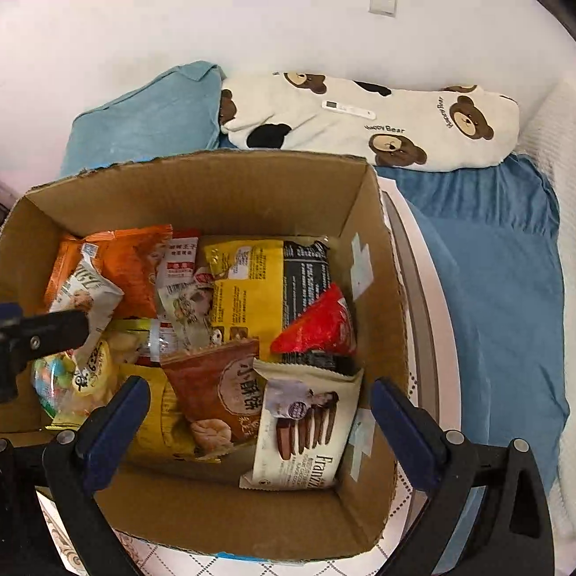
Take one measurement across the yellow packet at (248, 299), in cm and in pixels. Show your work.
Actual span ~ 5.5 cm
Endpoints: (213, 299), (283, 299)
Apparent span = 283 - 213 = 70 px
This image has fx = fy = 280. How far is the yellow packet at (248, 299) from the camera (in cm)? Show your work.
Distance from the camera = focal length * actual span / apparent span = 280 * 5.5 / 70 = 22.0 cm
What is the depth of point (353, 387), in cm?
16.9
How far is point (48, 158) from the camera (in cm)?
104.1
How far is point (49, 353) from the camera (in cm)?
9.9
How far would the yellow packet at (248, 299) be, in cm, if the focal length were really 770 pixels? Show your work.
Distance from the camera = focal length * actual span / apparent span = 770 * 5.5 / 70 = 60.5 cm
